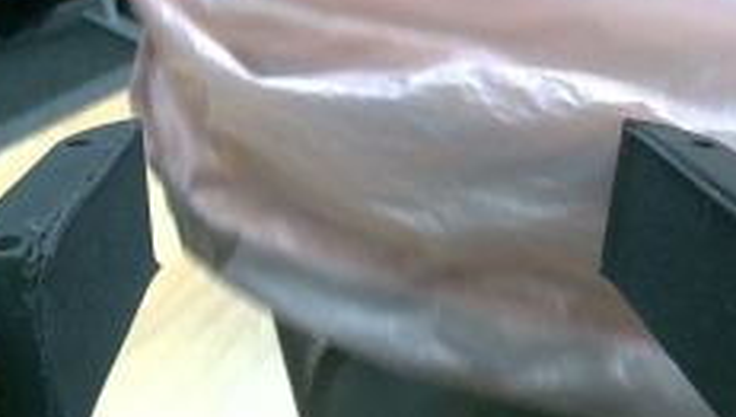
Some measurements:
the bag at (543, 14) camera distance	0.129 m
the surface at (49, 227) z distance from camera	0.073 m
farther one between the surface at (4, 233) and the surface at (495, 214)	The surface at (495, 214)
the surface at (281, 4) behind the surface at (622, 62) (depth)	0.026 m
